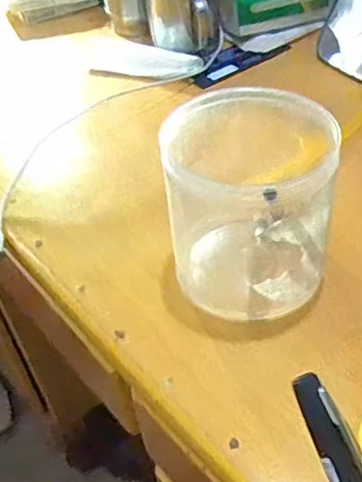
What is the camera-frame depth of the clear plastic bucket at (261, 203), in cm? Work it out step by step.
Edges: (247, 86), (247, 322)
Actual span across the line of sight: about 16.5 cm
Apparent span = 322 - 86 = 236 px
Focal length: about 580 px
Distance from the camera = focal length * actual span / apparent span = 580 * 16.5 / 236 = 40.6 cm
